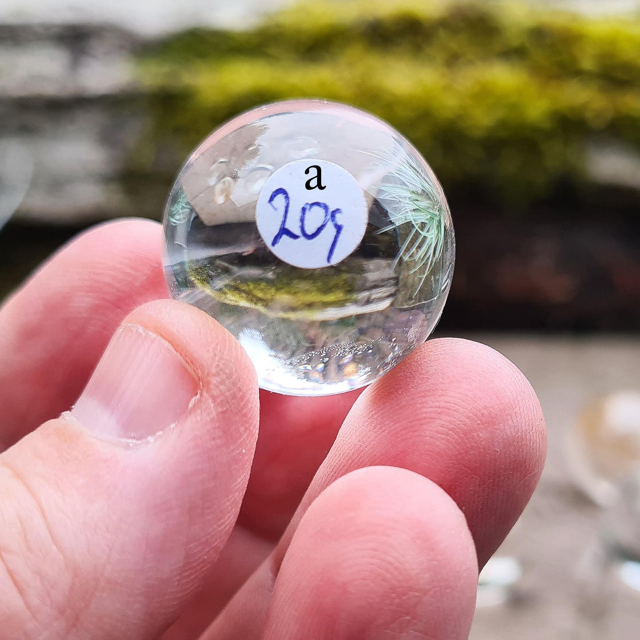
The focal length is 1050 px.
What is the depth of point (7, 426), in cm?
11.3
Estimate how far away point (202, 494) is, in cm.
8.5
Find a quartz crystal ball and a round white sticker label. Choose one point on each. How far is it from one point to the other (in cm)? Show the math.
Quartz crystal ball: at (310, 243), depth ≈ 8.8 cm
Round white sticker label: at (312, 214), depth ≈ 8.8 cm
Offset across the image ≈ 0.2 cm
Depth offset = 8.8 − 8.8 = 0.0 cm
Straight-line distance = √(offset across the image² + depth offset²) = √(0.2² + 0.0²) = 0.2 cm
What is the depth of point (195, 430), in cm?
8.5
